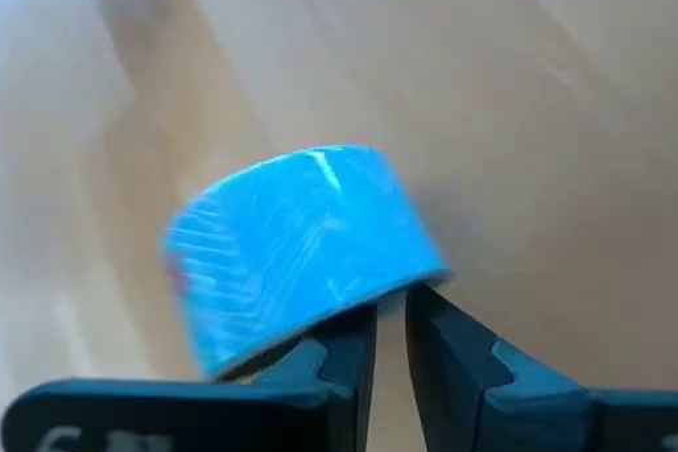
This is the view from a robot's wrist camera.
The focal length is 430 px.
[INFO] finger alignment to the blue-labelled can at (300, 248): left 0.020 meters / up 0.021 meters
